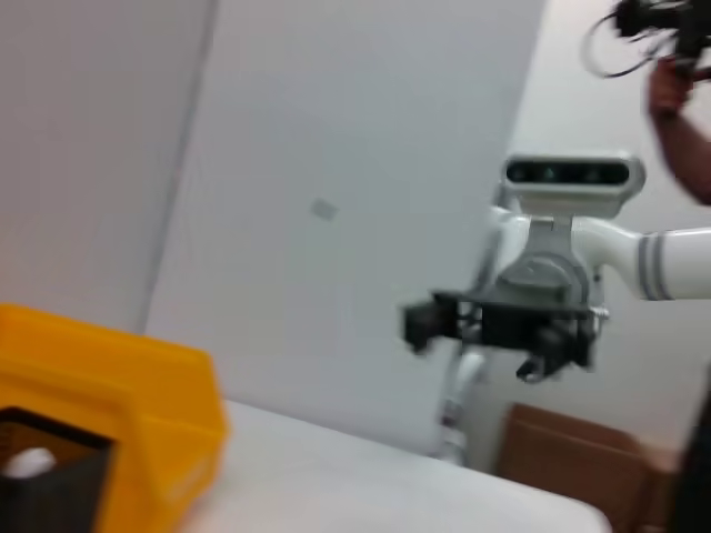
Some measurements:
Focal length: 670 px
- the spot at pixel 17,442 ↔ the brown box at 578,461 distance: 242.8 cm
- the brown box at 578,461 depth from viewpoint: 249.6 cm
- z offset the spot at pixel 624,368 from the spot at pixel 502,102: 202.3 cm
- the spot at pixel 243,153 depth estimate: 86.3 cm
